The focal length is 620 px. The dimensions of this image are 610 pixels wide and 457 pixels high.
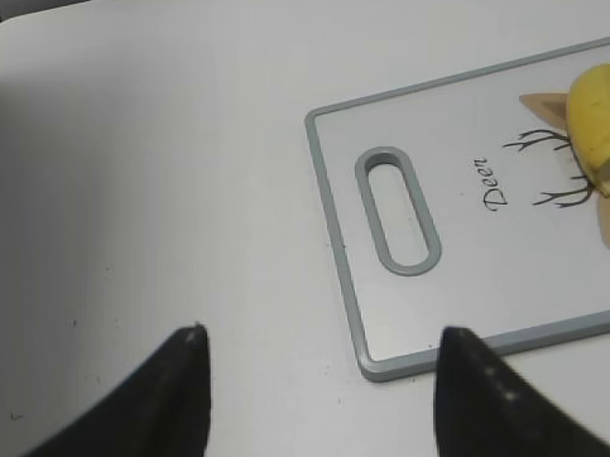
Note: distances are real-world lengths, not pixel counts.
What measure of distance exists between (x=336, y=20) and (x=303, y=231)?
0.228m

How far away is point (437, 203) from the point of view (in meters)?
0.403

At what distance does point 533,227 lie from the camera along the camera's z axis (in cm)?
38.0

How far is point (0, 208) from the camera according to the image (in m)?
0.467

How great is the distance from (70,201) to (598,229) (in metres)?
0.361

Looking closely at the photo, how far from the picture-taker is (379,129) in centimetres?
45.1

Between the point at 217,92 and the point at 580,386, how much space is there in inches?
13.49

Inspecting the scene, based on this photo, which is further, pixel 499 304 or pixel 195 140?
pixel 195 140

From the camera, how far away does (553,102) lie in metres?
0.436

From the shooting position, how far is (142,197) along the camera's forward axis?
453 millimetres

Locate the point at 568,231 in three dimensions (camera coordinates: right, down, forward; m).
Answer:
(0.159, 0.002, 0.375)

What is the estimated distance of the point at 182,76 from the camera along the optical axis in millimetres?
528

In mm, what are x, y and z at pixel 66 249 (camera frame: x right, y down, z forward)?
(-166, 14, 435)

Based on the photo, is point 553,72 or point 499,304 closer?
point 499,304

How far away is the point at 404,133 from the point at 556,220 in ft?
0.399

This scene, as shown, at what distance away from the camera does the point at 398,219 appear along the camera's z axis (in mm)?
403

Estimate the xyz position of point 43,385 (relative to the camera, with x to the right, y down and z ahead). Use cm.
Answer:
(-15.5, 9.3, 37.5)

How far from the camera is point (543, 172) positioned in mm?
403

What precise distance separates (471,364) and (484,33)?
457 mm

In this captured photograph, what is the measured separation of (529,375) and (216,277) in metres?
0.195

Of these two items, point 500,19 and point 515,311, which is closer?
point 515,311

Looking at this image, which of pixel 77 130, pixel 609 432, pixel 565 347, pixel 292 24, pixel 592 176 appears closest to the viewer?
pixel 609 432

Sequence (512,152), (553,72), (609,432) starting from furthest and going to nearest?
(553,72), (512,152), (609,432)
